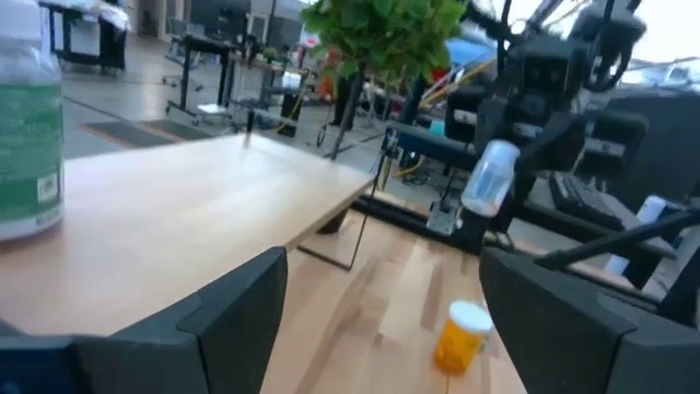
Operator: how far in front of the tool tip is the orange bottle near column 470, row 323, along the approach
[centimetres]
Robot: 19.6
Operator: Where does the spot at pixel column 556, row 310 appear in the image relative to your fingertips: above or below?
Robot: below
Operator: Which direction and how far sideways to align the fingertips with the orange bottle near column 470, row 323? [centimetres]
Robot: right by 10.8
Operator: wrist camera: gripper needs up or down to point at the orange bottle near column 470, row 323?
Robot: down
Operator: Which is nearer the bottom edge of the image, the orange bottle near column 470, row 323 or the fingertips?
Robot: the orange bottle near column 470, row 323
